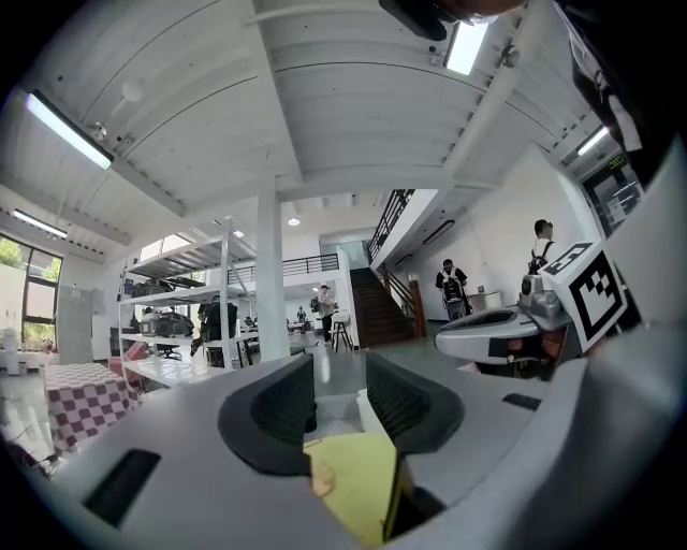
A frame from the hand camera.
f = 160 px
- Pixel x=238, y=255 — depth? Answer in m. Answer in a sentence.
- Along the camera's viewing axis, pixel x=238, y=255 is 1.56 meters out.
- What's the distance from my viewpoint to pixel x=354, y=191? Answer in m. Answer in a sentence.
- By my estimate, pixel x=354, y=191 is 1.97 meters from the camera.
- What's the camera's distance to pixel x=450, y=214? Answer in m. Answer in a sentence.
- The camera is separated from pixel x=450, y=214 by 3.13 meters.
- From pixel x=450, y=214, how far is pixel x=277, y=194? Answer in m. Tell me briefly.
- Straight-line distance, pixel x=450, y=214 to pixel x=277, y=194: 3.55 meters.
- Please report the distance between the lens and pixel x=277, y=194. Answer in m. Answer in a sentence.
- Pixel x=277, y=194 lies at roughly 1.80 meters from the camera.
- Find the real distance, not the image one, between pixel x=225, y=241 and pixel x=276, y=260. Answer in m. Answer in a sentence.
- As the crow flies, pixel x=225, y=241 to pixel x=276, y=260 is 0.56 meters.
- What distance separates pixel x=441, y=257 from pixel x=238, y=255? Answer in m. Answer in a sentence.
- Measured in 3D, the distance from pixel x=441, y=257 to pixel x=238, y=255 is 4.53 meters.
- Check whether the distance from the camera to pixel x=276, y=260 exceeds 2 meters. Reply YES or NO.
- NO
